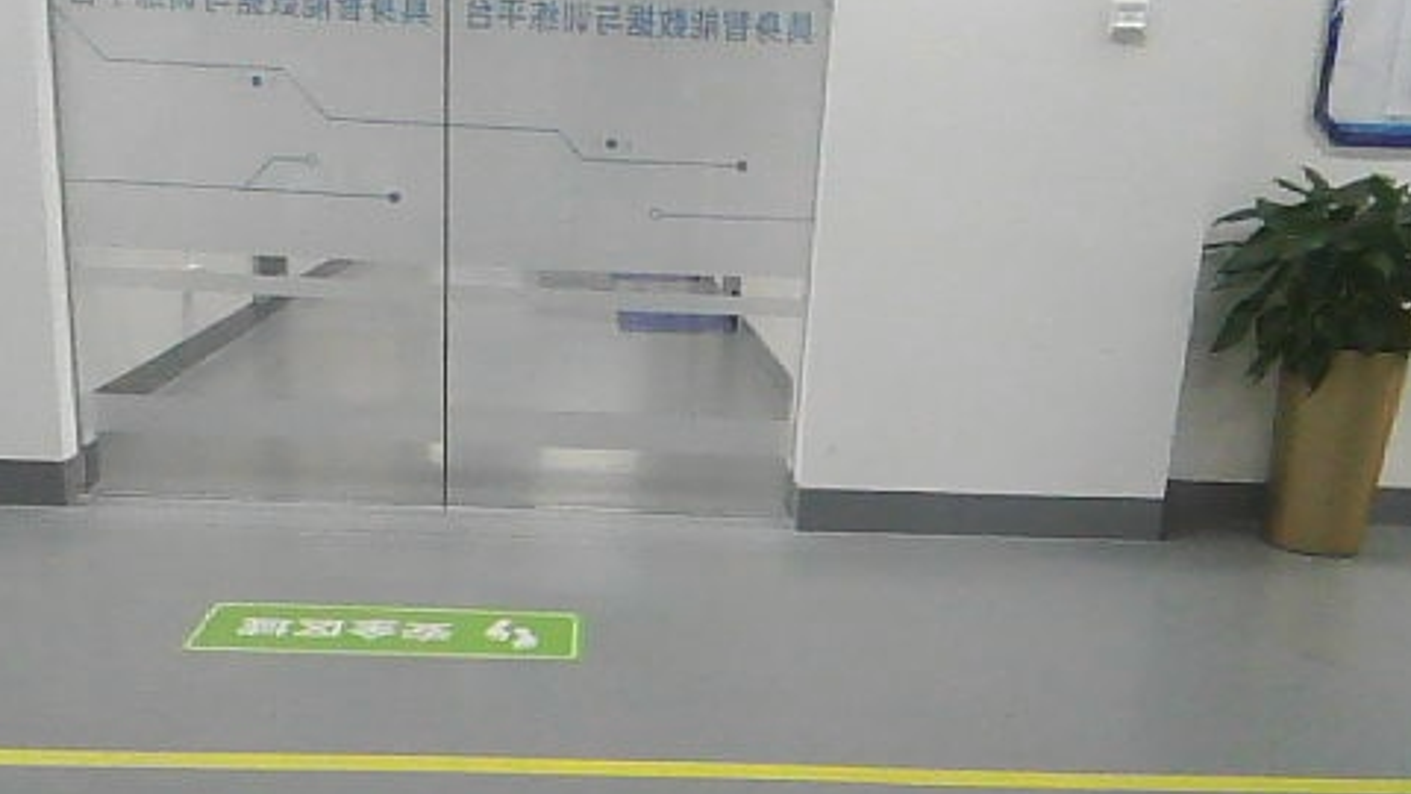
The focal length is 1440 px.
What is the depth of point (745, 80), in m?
3.46
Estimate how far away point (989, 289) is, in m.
3.59
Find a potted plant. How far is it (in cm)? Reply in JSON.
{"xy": [1347, 272], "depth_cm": 342.1}
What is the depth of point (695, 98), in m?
3.47
